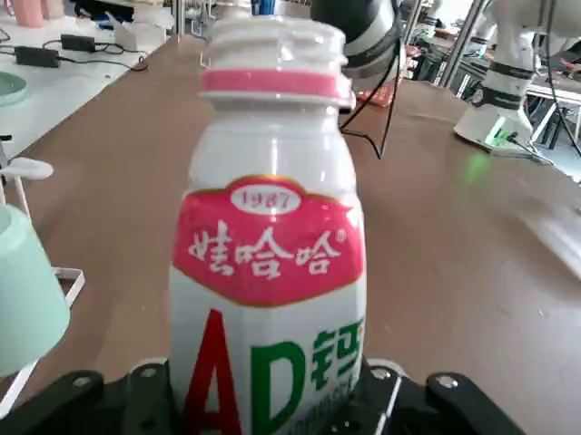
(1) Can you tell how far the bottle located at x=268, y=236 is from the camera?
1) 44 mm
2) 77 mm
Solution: 2)
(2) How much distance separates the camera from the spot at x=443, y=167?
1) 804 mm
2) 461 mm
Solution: 1)
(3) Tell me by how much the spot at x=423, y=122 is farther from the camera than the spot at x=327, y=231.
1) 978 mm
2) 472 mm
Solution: 1)
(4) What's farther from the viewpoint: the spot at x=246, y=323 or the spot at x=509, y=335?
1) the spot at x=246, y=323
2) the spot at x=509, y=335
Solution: 2)
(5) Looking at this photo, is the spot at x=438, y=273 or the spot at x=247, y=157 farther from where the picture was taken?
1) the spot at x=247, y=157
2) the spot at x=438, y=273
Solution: 2)
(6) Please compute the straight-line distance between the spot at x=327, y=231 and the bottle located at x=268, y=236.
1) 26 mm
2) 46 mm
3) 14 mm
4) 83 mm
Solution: 3)
